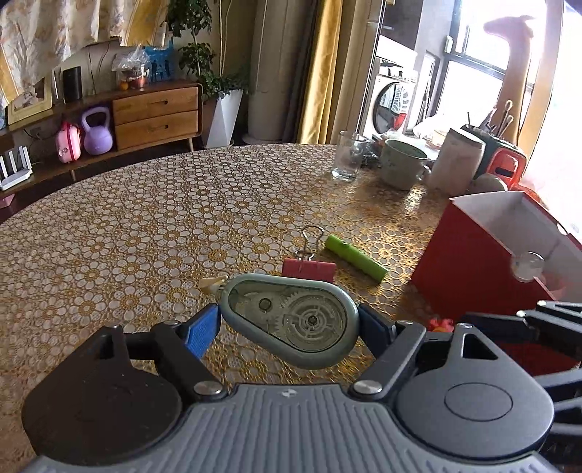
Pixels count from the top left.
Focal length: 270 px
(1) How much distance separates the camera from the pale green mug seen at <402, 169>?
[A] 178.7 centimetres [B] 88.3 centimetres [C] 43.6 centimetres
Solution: C
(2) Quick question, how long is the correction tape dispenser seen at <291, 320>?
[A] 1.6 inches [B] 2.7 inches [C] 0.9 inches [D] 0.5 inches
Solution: B
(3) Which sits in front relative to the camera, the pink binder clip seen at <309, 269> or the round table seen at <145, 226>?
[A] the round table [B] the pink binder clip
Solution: B
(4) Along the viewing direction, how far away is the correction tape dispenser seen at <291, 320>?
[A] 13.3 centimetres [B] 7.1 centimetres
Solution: A
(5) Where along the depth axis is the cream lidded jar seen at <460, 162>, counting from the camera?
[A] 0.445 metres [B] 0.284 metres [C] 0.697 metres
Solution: A
